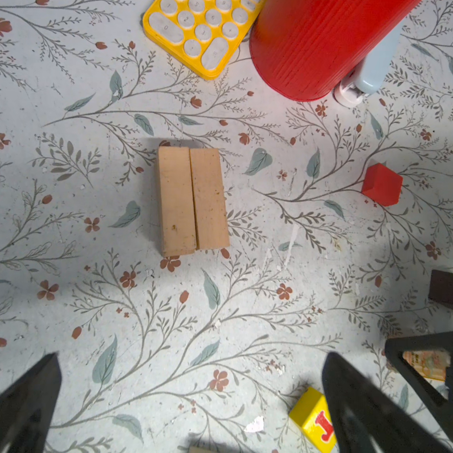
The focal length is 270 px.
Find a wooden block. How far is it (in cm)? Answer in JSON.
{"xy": [212, 236], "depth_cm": 20.1}
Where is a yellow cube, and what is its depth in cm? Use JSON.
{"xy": [309, 414], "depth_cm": 20.3}
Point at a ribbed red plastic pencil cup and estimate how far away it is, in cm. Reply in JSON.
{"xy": [320, 25], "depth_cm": 20.5}
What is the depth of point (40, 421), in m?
0.083
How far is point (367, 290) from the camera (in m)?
0.255
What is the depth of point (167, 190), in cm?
19.9
